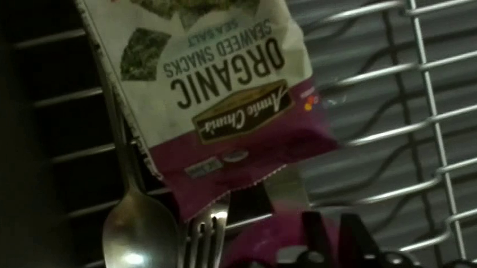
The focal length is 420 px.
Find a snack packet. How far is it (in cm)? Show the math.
Location: (223, 70)
Endpoints: (123, 108), (299, 28)
Size in the image = sqrt((299 - 123)^2 + (108 - 28)^2) = 193 px
Real size ≈ 8.4 cm
Distance from the camera = focal length * real size / size in the image = 420 * 8.4 / 193 = 18.3 cm
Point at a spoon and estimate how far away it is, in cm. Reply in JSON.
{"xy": [140, 252], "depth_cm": 22.6}
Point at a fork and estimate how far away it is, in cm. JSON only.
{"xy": [204, 243], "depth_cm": 22.9}
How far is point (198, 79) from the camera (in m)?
0.184
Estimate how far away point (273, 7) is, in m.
0.178
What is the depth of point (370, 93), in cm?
26.4
